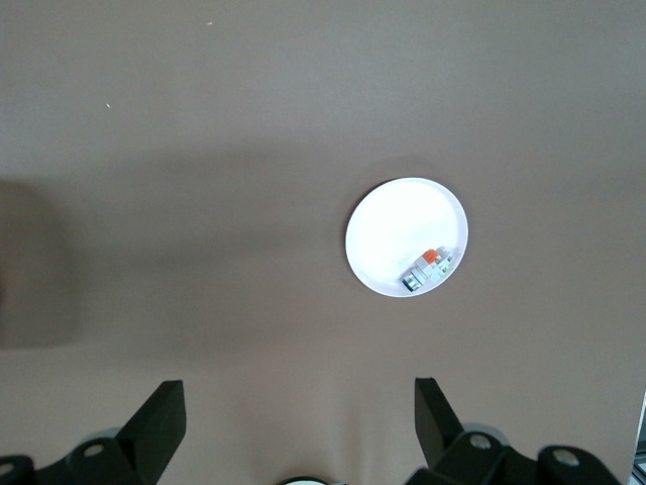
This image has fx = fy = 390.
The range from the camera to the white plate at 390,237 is 58.7 centimetres.
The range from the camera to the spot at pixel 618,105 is 55.9 centimetres.
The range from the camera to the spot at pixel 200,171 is 53.7 centimetres.
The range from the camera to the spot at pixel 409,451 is 72.5 centimetres.
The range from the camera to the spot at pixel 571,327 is 67.3 centimetres.
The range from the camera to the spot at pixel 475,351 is 66.9 centimetres.
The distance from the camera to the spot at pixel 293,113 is 52.5 centimetres.
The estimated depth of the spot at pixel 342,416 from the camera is 68.6 centimetres.
